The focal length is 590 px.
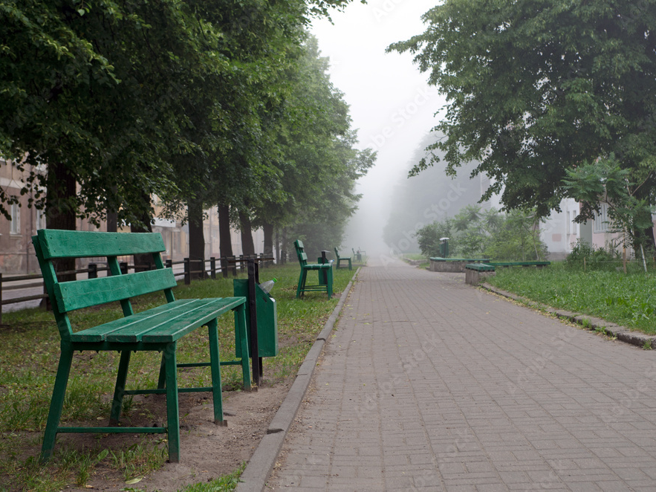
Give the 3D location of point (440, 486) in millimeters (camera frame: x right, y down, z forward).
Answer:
(598, 1281, 3162)

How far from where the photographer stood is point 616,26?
21.3 metres

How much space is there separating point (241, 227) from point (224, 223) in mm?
4609

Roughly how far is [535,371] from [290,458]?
3.21 metres

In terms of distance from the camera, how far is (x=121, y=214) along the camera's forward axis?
1048 cm

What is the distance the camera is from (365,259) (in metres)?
62.0

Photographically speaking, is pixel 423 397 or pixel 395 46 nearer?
pixel 423 397

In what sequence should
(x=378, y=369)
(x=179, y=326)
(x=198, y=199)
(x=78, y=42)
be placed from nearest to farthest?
1. (x=179, y=326)
2. (x=378, y=369)
3. (x=78, y=42)
4. (x=198, y=199)

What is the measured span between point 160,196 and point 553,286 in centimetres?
905

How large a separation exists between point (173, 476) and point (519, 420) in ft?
8.13

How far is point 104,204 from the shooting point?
1038 cm

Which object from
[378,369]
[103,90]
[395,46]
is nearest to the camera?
[378,369]

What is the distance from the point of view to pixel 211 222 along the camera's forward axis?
6220 cm

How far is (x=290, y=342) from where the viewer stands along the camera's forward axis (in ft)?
25.8

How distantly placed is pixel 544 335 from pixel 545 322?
4.60 ft

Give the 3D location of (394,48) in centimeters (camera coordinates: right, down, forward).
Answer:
(261, -769, 2316)

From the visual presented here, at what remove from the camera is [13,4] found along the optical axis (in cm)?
723

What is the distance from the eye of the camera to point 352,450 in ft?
12.5

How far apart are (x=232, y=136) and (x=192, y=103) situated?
2567 millimetres

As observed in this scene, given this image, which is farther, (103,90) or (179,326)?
(103,90)

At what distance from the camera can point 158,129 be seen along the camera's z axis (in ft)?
33.7

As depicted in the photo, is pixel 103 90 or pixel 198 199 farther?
pixel 198 199

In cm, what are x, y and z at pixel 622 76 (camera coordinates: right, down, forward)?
(1078, -617, 2154)
